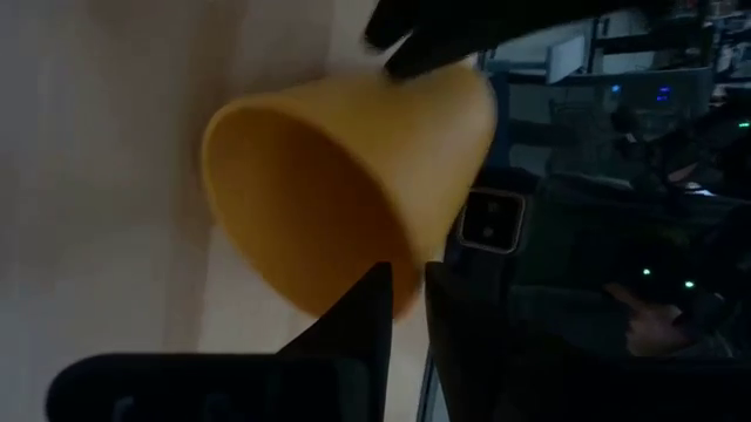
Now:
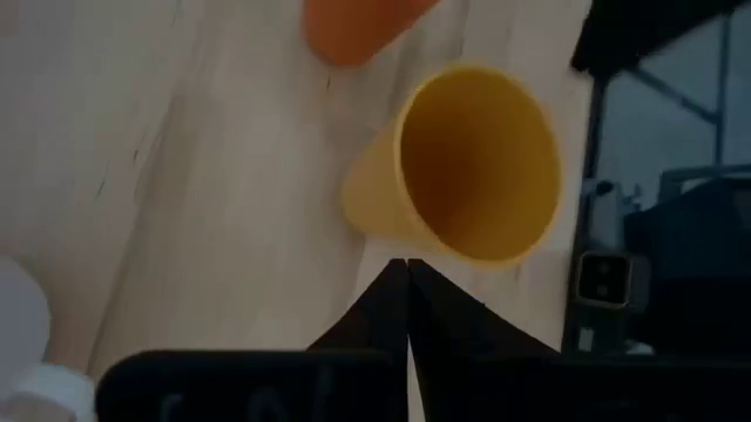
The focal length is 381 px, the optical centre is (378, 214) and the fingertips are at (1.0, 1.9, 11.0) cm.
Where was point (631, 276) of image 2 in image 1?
[522, 218]
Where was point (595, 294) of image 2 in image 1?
[480, 237]
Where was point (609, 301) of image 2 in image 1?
[496, 246]
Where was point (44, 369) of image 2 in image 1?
out of view
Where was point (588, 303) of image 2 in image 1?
[472, 245]
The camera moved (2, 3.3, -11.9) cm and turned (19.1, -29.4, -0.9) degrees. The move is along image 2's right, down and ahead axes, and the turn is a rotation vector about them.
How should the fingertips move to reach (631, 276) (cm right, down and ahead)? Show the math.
Same point in image 1: (522, 218)
Lens distortion: small
With the camera's turn undone = (522, 218) rotated by (-19.1, 29.4, 0.9) degrees = (865, 395)
Parallax in x = 865 − 631 = 234 px
Pixels from centre = 865 − 378 = 487 px
Depth = (focal length × move right − pixels from centre × move ahead) ÷ parallax = (381 × 2 − 487 × (-11.9)) ÷ 234 = (762 − (-5795.3)) ÷ 234 = 6557.3 ÷ 234 = 28.0 cm
Right of the camera ≈ 18.9 cm
Down from the camera ≈ 4.6 cm
Offset = (right, down, depth) − fingertips = (18.9, 4.6, 28.0) − (1.0, 1.9, 11.0) = (17.9, 2.7, 17.0) cm
Between the fingers? no
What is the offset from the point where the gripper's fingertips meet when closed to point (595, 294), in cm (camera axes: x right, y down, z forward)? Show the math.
Same point in image 1: (480, 237)
Lens distortion: small
With the camera's turn undone = (480, 237) rotated by (-19.1, 29.4, 0.9) degrees = (780, 416)
Parallax in x = 780 − 595 = 185 px
Pixels from centre = 780 − 378 = 402 px
Depth = (focal length × move right − pixels from centre × move ahead) ÷ parallax = (381 × 2 − 402 × (-11.9)) ÷ 185 = (762 − (-4783.8)) ÷ 185 = 5545.8 ÷ 185 = 30.0 cm
Right of the camera ≈ 17.3 cm
Down from the camera ≈ 6.3 cm
Offset = (right, down, depth) − fingertips = (17.3, 6.3, 30.0) − (1.0, 1.9, 11.0) = (16.3, 4.4, 19.0) cm
Between the fingers? no
